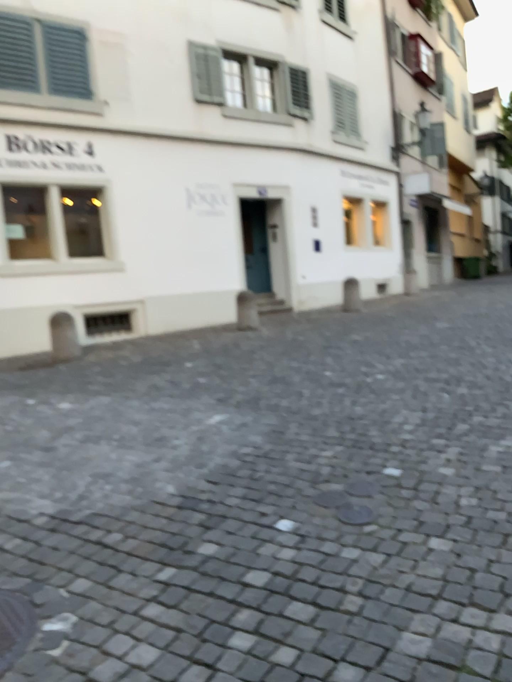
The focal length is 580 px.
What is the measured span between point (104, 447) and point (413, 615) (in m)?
2.50

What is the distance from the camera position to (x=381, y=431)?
3.72 metres

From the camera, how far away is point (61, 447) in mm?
3996

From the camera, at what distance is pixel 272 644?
1.93 metres

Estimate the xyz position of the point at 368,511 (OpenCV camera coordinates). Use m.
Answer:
(0.53, 0.84, 2.72)

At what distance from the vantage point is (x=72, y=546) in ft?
8.87

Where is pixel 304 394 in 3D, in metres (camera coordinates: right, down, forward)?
(0.40, 0.50, 4.72)

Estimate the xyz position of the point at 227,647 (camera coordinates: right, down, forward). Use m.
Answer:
(-0.09, 1.06, 1.94)

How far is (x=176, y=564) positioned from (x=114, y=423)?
212 centimetres

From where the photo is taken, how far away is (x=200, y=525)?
2756mm

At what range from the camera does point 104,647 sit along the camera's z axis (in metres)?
2.00

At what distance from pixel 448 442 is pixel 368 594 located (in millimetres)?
1554

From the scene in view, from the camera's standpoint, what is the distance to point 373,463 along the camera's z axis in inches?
128

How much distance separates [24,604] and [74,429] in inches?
84.1

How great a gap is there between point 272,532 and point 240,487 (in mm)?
529

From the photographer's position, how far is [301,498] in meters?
2.93

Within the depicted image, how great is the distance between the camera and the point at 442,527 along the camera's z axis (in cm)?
251
